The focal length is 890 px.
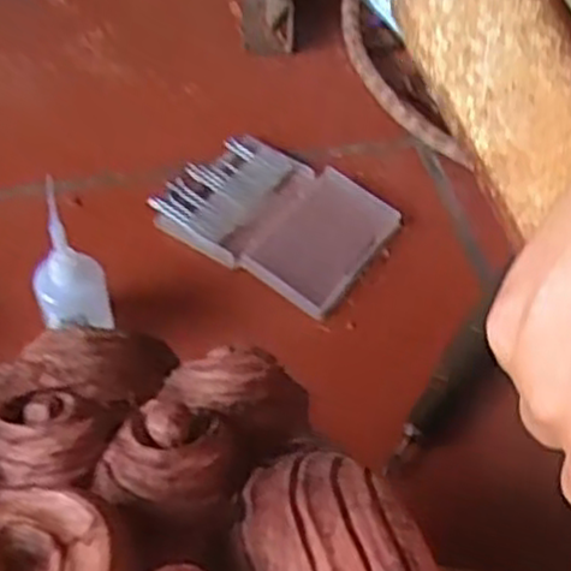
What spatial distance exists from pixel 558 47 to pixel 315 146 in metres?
0.414

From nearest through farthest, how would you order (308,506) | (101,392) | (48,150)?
(308,506), (101,392), (48,150)

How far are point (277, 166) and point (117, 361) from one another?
1.023 feet

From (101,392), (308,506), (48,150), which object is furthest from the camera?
(48,150)

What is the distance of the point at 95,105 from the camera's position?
2.051ft

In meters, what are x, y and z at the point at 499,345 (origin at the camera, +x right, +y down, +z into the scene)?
(0.049, 0.014, 0.202)

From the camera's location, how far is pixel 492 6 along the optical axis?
0.699 feet

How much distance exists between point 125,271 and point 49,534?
333mm

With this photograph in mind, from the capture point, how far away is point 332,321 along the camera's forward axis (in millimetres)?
529

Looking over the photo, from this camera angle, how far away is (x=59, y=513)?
0.226 metres

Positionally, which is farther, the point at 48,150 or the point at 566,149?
the point at 48,150

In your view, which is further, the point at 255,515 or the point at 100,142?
the point at 100,142

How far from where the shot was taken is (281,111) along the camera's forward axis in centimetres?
62.3

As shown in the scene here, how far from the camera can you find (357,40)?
638 mm

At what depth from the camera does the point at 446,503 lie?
46.3 centimetres

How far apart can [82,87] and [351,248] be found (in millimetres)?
234

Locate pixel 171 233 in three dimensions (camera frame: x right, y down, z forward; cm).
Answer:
(-7.1, -3.3, 56.0)

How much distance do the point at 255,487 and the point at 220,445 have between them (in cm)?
1.6

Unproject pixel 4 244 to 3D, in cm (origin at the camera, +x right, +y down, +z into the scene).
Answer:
(-17.0, -2.5, 54.9)

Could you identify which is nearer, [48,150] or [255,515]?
[255,515]

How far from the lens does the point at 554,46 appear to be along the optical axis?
0.208 metres

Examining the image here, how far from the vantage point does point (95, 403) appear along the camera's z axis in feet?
0.937

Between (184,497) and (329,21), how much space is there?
0.566m
